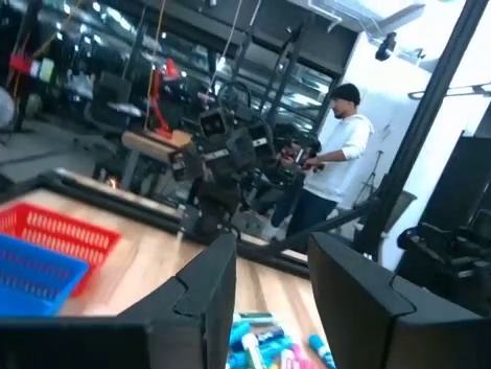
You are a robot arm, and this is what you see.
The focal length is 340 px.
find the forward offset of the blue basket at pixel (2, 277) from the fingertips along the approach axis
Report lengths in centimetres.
Estimated 22.7 centimetres.

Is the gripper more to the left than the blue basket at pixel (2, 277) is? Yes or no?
No

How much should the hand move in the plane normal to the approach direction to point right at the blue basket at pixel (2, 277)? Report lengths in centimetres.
It's 28.6 centimetres to the left and 16.6 centimetres down in the gripper's frame.

